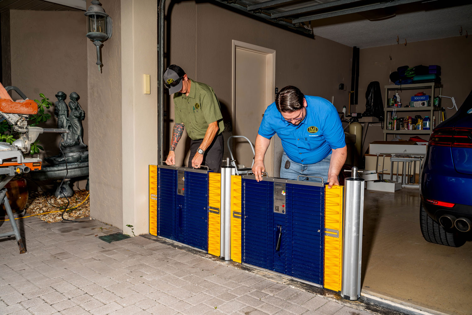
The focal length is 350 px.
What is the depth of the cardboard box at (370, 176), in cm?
654.3
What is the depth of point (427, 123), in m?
7.809
